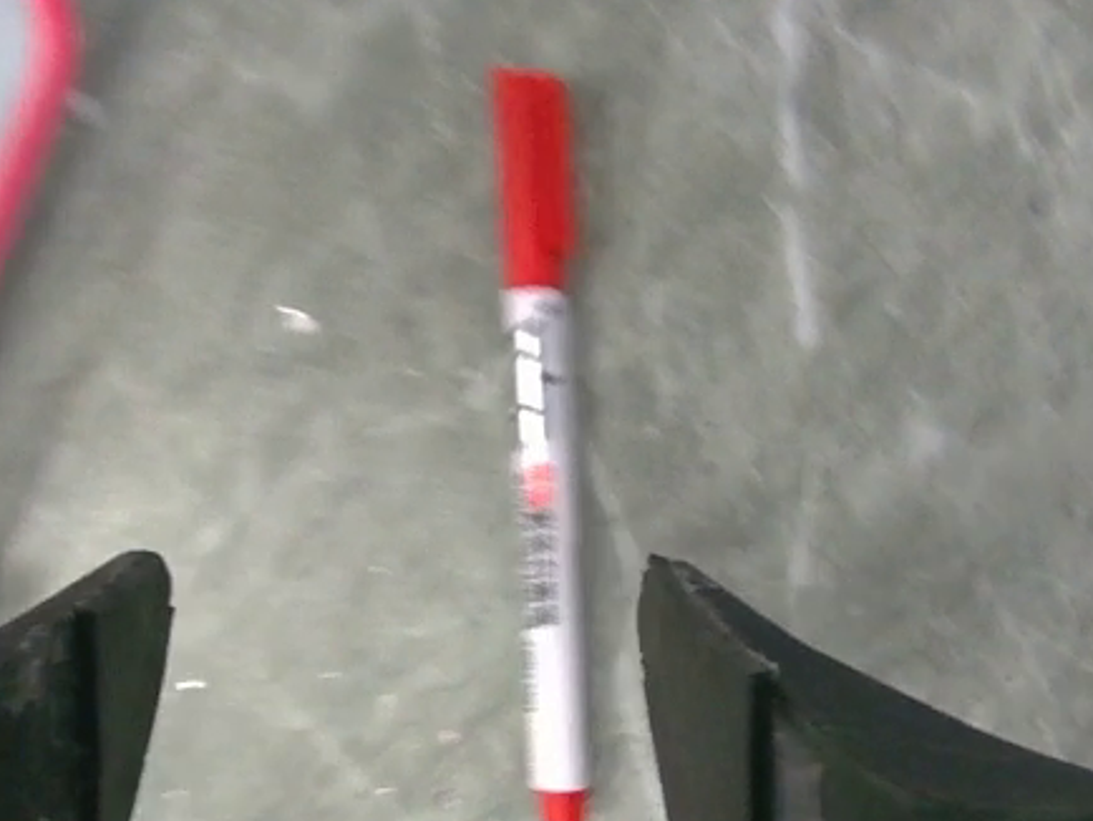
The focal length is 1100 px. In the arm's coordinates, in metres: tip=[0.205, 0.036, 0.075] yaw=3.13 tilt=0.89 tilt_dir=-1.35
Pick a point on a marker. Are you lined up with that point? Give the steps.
Marker: at (527, 89)
Where the gripper would land if it went straight down: (511, 547)
Error right in the image ≈ 0.005 m
Error up in the image ≈ 0.085 m
Image right, in the arm's axes = (cos(yaw), sin(yaw)) = (cos(3.13), sin(3.13)) = (-1.000, 0.012)
Image up, in the arm's axes = (-sin(yaw), cos(yaw)) = (-0.012, -1.000)
Move = error right * image right + error up * image up = 0.005 * (-1.000, 0.012) + 0.085 * (-0.012, -1.000) = (-0.006, -0.085) m
Goal = tip + move = (0.205, 0.036) + (-0.006, -0.085) = (0.199, -0.049) m
Length of the move = sqrt((-0.006)^2 + (-0.085)^2) = 0.085 m
Lined up (within 0.02 m)? 0.085 >= 0.02, so no
